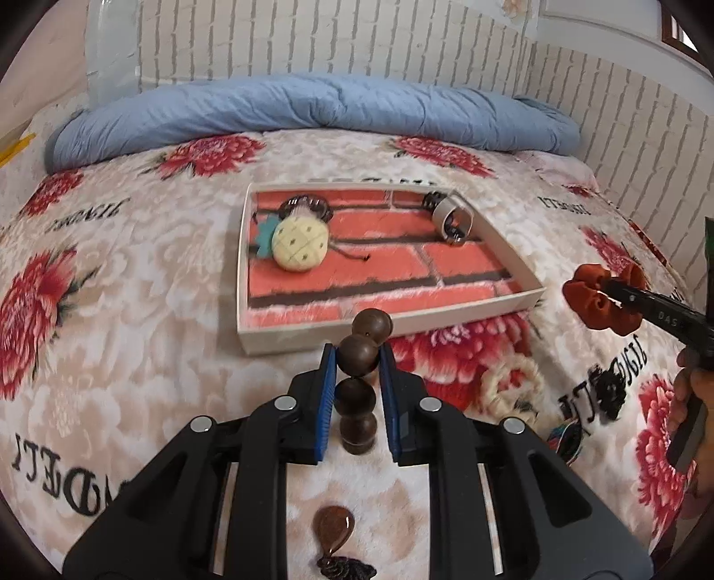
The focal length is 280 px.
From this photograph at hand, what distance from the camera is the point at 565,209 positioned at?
568mm

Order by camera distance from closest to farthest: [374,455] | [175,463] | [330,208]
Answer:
[175,463], [374,455], [330,208]

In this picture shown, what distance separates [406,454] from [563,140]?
1195 millimetres

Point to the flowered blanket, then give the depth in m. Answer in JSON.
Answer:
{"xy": [133, 312], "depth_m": 0.211}

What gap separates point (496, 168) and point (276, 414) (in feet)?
2.681

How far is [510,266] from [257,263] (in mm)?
318

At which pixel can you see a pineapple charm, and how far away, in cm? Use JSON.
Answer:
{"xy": [299, 243], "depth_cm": 25.9}

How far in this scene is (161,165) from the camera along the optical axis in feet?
1.504

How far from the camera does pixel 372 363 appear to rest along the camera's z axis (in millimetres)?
118

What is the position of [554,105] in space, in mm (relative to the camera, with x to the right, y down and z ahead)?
(952, -861, 859)

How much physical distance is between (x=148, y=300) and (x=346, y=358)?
237 mm

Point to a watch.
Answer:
(453, 220)

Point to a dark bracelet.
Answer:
[308, 205]

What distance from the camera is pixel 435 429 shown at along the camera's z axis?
66mm

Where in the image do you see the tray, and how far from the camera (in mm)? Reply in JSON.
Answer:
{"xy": [526, 298], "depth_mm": 270}

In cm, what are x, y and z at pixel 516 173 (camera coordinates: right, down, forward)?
(48.3, -33.5, 68.5)

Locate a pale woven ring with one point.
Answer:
[513, 383]

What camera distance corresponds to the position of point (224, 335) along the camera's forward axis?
0.714ft

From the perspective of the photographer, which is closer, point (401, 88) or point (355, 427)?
point (355, 427)

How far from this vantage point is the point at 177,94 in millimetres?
525

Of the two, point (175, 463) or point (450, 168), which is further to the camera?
point (450, 168)

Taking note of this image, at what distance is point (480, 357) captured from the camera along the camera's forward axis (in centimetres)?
24.2

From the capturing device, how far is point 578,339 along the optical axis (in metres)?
0.269
